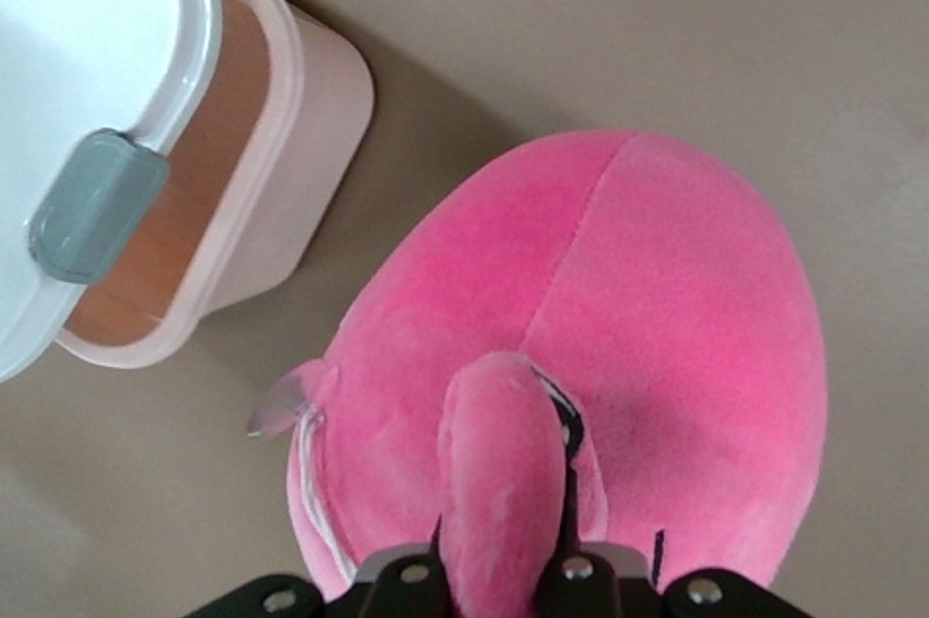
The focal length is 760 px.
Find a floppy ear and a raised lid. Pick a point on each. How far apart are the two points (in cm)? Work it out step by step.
Floppy ear: at (501, 446), depth ~ 12.8 cm
Raised lid: at (28, 53), depth ~ 33.8 cm
Gap across the image ~ 25.8 cm
Depth gap = 33.8 - 12.8 = 21.0 cm
Straight-line distance = sqrt(gap across the image**2 + depth gap**2) = sqrt(25.8**2 + 21.0**2) = 33.3 cm
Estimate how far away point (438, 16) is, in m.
0.507
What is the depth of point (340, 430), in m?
0.173
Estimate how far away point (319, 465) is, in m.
0.170
